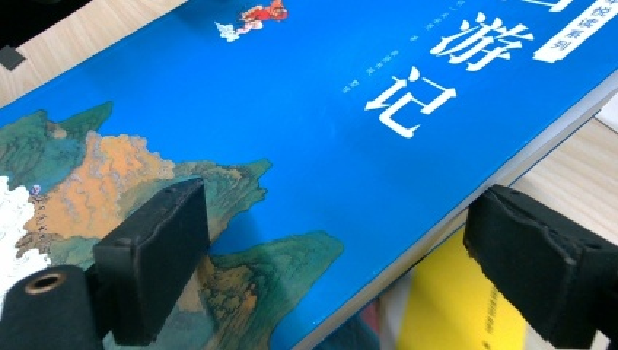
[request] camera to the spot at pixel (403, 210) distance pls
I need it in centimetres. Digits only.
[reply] 7.9
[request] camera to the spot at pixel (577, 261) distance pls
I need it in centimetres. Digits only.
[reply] 5.6
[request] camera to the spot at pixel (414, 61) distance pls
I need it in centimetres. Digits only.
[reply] 10.5
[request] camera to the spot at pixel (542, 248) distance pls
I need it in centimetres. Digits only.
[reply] 6.2
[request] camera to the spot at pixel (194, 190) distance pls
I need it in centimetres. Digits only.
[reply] 7.8
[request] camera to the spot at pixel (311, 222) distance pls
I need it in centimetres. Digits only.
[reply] 8.5
